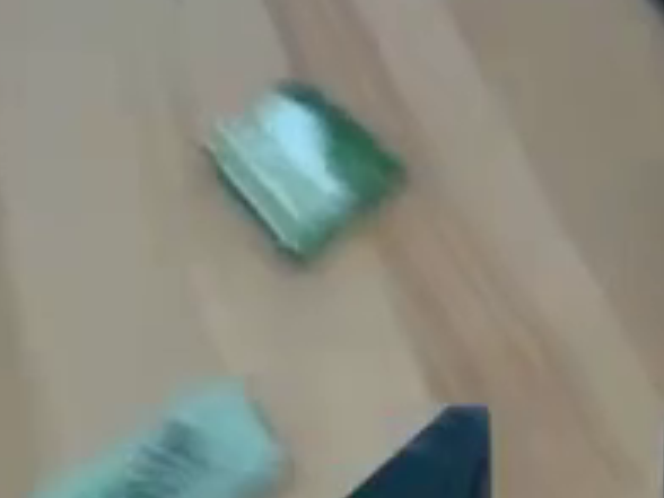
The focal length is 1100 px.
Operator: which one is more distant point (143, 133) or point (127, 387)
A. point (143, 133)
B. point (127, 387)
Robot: A.
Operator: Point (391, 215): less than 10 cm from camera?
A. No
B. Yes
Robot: A.
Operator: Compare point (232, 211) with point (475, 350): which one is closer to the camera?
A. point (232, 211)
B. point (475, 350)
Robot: B.
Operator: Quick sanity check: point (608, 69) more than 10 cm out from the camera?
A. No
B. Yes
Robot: B.
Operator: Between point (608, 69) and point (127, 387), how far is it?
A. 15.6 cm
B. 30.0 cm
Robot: A.
